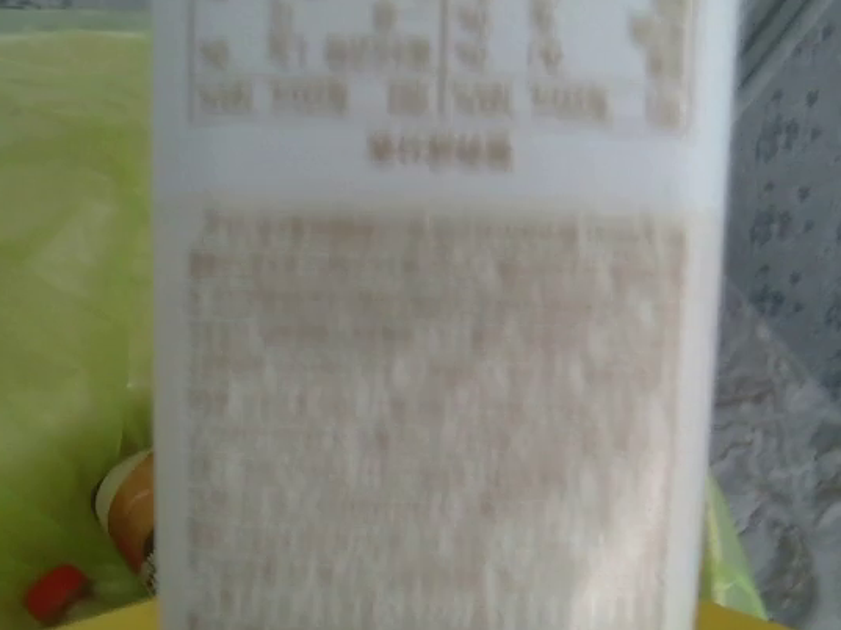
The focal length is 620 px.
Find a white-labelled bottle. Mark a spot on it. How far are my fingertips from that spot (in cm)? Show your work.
Where the fingertips would meet: at (420, 608), depth ~ 9.3 cm
White-labelled bottle: at (436, 392), depth ~ 5.3 cm
Ahead = object depth - fingertip depth = 5.3 - 9.3 = -4.0 cm
Right of the fingertips ~ 0.1 cm
Down from the fingertips ~ -3.4 cm
Distance = sqrt(ahead**2 + right**2 + down**2) = sqrt((-4.0)**2 + 0.1**2 + (-3.4)**2) = 5.3 cm
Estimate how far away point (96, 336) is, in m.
0.27
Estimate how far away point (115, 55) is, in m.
0.18
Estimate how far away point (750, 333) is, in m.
0.60
